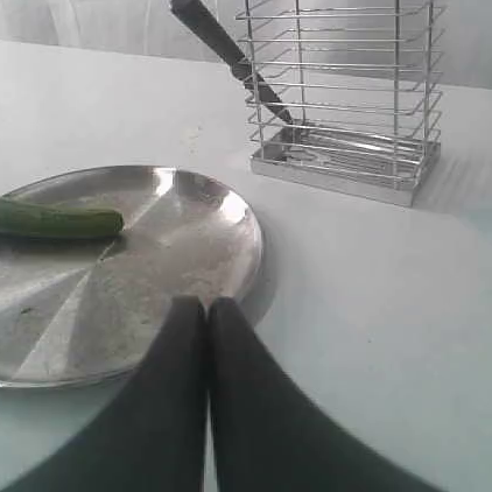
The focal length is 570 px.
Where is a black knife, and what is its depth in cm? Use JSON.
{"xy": [220, 43], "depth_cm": 49.0}
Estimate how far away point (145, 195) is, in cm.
53.7
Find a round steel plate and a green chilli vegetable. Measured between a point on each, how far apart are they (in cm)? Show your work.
Round steel plate: at (152, 271), depth ≈ 44.0 cm
Green chilli vegetable: at (48, 220), depth ≈ 47.8 cm
Gap across the image ≈ 9.6 cm
Depth gap = 47.8 - 44.0 = 3.8 cm
Distance = √(gap across the image² + depth gap²) = √(9.6² + 3.8²) = 10.3 cm
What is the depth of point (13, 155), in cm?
66.5
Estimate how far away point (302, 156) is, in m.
0.585
